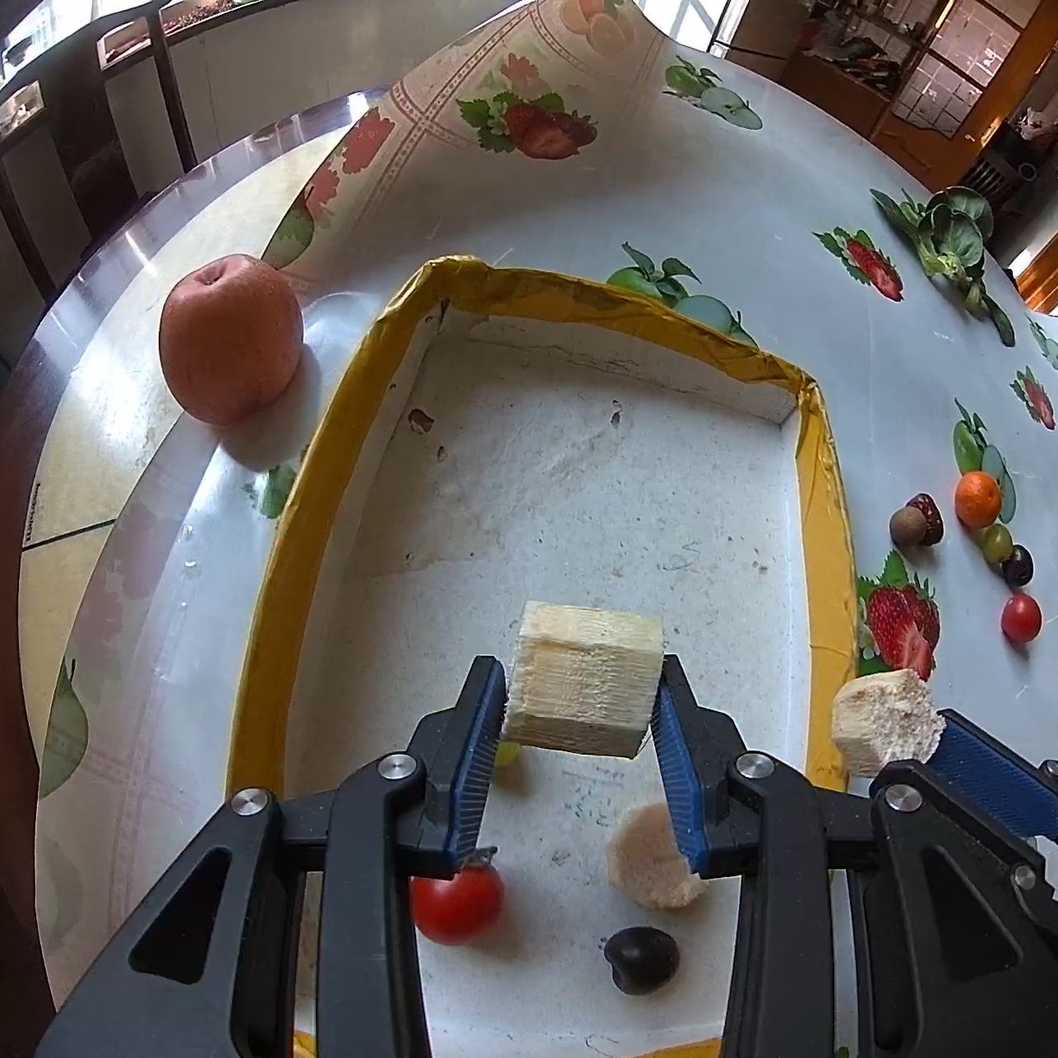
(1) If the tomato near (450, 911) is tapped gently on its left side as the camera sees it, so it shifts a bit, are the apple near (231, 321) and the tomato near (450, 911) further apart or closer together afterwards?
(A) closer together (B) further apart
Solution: B
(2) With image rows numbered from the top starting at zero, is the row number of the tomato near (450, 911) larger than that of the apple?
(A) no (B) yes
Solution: B
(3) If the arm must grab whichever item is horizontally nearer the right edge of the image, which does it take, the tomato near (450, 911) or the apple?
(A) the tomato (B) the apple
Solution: A
